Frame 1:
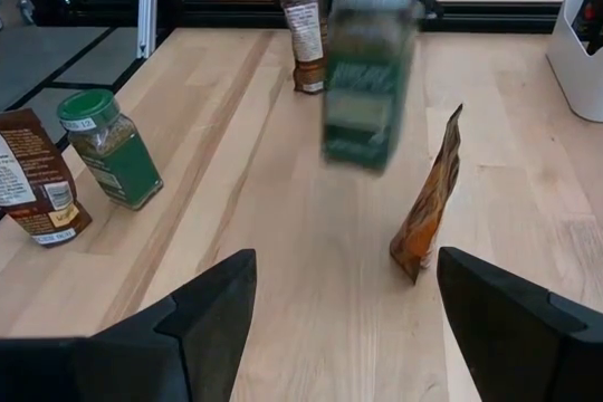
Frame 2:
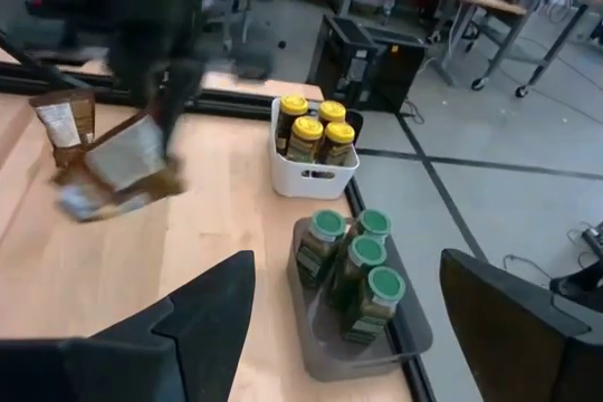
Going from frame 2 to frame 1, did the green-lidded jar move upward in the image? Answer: yes
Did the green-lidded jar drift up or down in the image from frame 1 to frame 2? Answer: down
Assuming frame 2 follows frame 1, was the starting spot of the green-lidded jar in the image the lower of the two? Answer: no
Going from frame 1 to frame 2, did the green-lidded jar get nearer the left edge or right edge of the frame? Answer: right edge
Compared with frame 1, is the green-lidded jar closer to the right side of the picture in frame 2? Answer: yes
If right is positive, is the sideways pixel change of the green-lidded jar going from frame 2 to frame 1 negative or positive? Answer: negative
